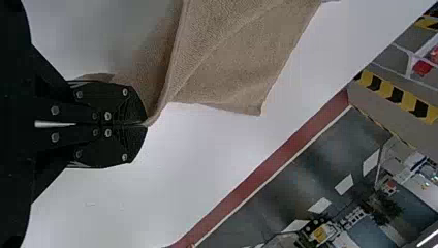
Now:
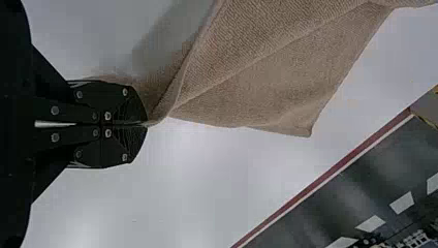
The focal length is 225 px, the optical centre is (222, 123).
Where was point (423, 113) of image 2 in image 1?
[358, 103]
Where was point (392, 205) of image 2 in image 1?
[336, 187]
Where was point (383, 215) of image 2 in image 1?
[329, 197]
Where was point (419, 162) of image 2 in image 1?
[357, 148]
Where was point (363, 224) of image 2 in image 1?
[313, 207]
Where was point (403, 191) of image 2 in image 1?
[344, 174]
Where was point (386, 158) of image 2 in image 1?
[331, 145]
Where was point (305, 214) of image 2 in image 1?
[263, 201]
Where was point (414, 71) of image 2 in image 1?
[342, 59]
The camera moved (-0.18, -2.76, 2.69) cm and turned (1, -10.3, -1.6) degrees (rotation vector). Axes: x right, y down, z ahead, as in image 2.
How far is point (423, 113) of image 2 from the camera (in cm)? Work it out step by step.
Same point in image 1: (358, 103)
Lens distortion: small
Corrected for the turn = (358, 103) rotated by (-1, 10.3, 1.6) degrees = (421, 109)
Disparity in y = 109 − 113 = -4 px, too small to triangulate
Depth by eye ≈ 218.5 cm
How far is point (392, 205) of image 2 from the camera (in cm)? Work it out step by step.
Same point in image 1: (336, 187)
Lens distortion: small
Corrected for the turn = (336, 187) rotated by (-1, 10.3, 1.6) degrees = (391, 203)
Disparity in y = 203 − 205 = -2 px, too small to triangulate
Depth by eye ≈ 541.4 cm
